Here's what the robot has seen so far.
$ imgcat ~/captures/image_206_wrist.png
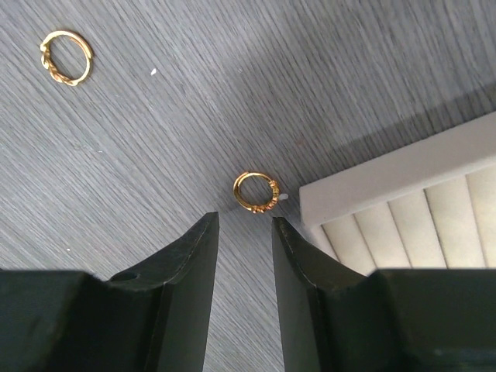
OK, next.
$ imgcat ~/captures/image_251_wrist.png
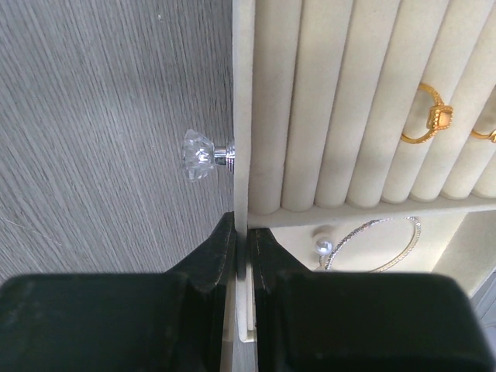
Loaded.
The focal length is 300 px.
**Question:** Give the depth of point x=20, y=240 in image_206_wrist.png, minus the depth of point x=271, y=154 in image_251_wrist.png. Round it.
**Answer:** 6 cm

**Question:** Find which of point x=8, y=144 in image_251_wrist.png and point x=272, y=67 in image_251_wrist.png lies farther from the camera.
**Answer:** point x=8, y=144 in image_251_wrist.png

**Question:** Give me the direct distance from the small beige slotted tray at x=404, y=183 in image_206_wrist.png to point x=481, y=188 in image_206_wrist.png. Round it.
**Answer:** 4 cm

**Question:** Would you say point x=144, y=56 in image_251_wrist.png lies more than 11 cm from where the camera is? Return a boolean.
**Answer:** true

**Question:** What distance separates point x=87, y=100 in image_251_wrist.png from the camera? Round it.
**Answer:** 16 cm

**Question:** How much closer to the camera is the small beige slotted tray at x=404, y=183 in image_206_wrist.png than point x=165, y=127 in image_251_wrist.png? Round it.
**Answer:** 7 cm

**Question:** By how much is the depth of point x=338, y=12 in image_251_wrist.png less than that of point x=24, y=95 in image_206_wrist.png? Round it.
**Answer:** 4 cm

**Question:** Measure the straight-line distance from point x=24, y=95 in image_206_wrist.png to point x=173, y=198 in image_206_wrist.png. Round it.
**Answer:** 8 cm

